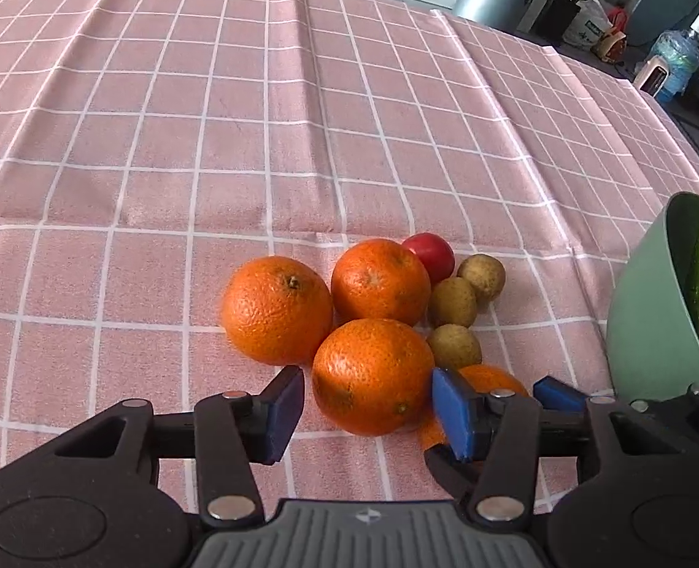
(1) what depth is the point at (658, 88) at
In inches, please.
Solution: approximately 65.6 in
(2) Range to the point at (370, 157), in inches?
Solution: approximately 10.8 in
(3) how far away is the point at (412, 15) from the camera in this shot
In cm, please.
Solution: approximately 42.6 cm
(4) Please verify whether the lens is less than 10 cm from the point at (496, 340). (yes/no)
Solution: no
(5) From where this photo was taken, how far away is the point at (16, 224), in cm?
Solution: approximately 18.0 cm
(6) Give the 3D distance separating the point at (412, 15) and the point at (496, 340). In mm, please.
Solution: approximately 372 mm
